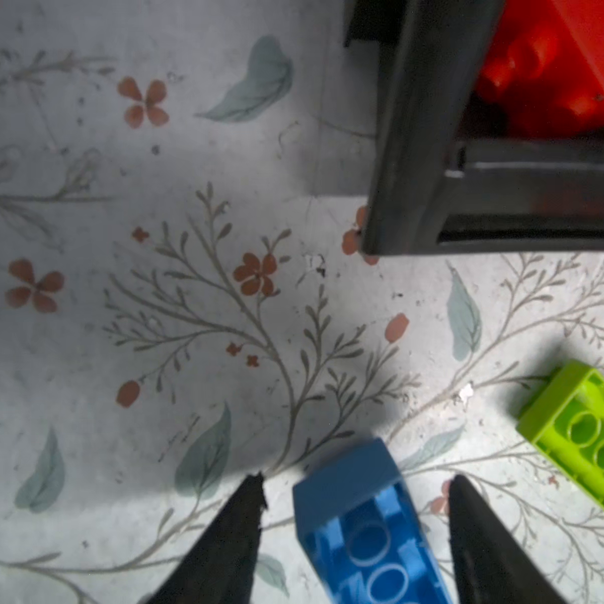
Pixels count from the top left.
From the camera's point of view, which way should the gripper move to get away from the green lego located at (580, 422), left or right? Left.
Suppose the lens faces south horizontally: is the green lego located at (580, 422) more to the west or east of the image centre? West.
